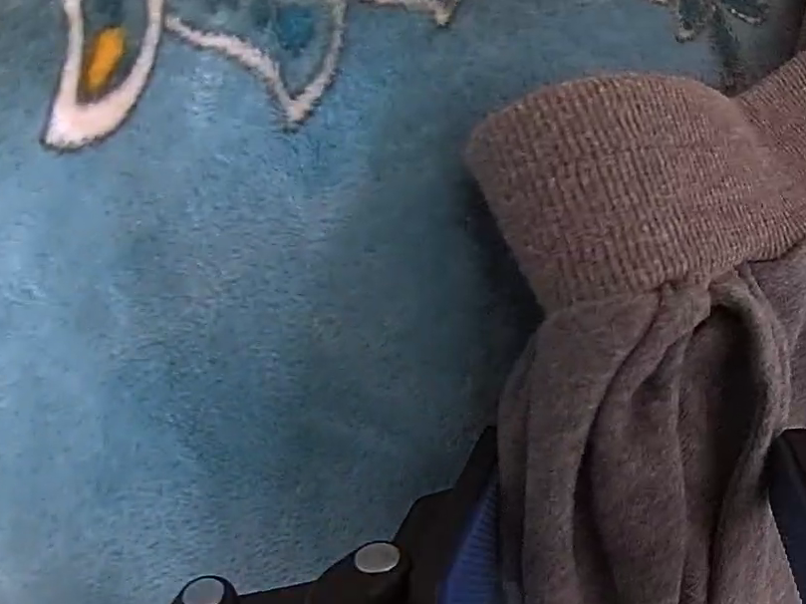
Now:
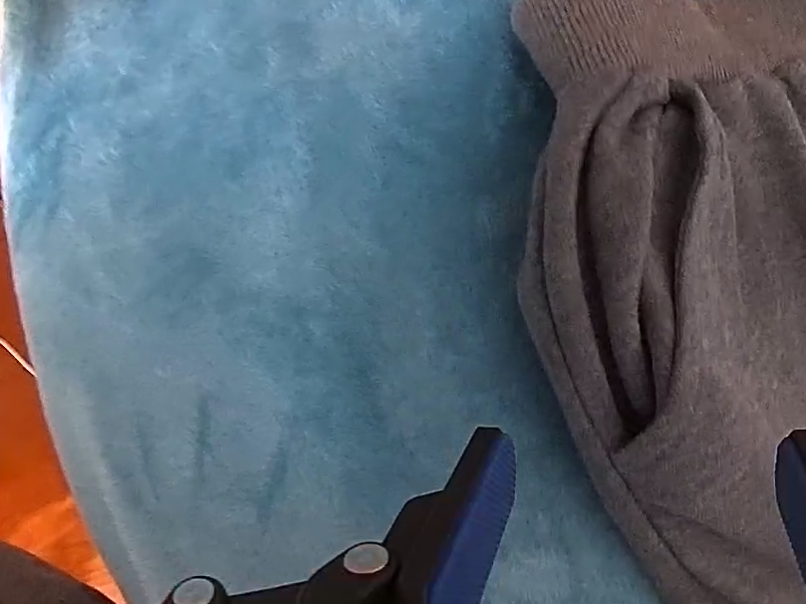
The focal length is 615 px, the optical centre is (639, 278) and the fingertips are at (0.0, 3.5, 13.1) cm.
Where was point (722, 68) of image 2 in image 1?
[782, 233]
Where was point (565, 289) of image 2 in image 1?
out of view
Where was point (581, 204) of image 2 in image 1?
[582, 520]
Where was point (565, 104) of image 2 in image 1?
[552, 354]
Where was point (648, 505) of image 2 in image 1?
out of view
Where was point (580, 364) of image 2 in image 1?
out of view
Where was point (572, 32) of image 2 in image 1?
[564, 216]
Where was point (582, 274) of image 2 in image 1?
[585, 603]
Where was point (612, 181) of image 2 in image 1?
[624, 488]
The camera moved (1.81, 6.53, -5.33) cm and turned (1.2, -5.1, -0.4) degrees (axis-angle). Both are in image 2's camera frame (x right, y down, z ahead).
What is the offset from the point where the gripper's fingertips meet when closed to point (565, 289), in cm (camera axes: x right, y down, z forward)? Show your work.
Same point in image 1: out of view, so can't triangulate
Depth by eye: about 15.5 cm
Right of the camera = (x - centre x) * depth / focal length = (565 - 639) * 15.5 / 615 = -1.9 cm
Down from the camera = (y - centre y) * depth / focal length = (289 - 278) * 15.5 / 615 = 0.3 cm
Offset = (right, down, depth) - fingertips = (-1.9, 0.3, 15.5) - (0.0, 3.5, 13.1) = (-1.9, -3.2, 2.4) cm
Would the fingertips close on that exact spot? no
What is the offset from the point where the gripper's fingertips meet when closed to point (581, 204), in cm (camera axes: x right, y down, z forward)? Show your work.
Same point in image 1: (582, 520)
Lens distortion: small
Corrected for the turn = (582, 520) rotated by (-1.2, 5.1, 0.4) degrees = (635, 534)
Disparity in y = 534 - 204 = 330 px
Pixels from centre = 534 - 278 = 256 px
Depth = (focal length * move down - pixels from centre * move ahead) / disparity = (615 * 6.53 - 256 * (-5.33)) / 330 = (4015.95 - (-1364.48)) / 330 = 5380.43 / 330 = 16.3 cm
Right of the camera = (x - centre x) * depth / focal length = (581 - 639) * 16.3 / 615 = -1.5 cm
Down from the camera = (y - centre y) * depth / focal length = (204 - 278) * 16.3 / 615 = -2.0 cm
Offset = (right, down, depth) - fingertips = (-1.5, -2.0, 16.3) - (0.0, 3.5, 13.1) = (-1.5, -5.5, 3.2) cm
Would the fingertips close on that exact spot? no
